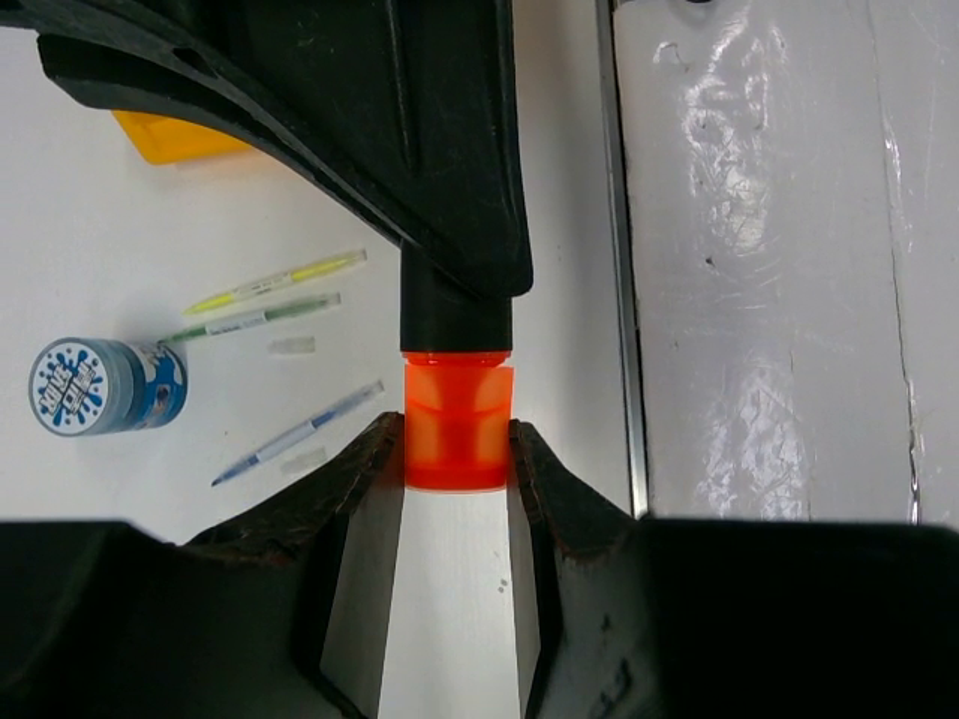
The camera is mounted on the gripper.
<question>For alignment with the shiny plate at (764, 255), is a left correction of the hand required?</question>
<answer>Nope.</answer>
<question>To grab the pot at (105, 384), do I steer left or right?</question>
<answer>Left.</answer>
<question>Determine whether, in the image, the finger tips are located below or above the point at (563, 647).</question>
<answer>Above.</answer>
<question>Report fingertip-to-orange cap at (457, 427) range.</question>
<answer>1.1cm.</answer>
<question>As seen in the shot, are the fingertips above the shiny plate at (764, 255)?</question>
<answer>Nope.</answer>
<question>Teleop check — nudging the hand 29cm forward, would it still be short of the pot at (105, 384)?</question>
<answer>Nope.</answer>
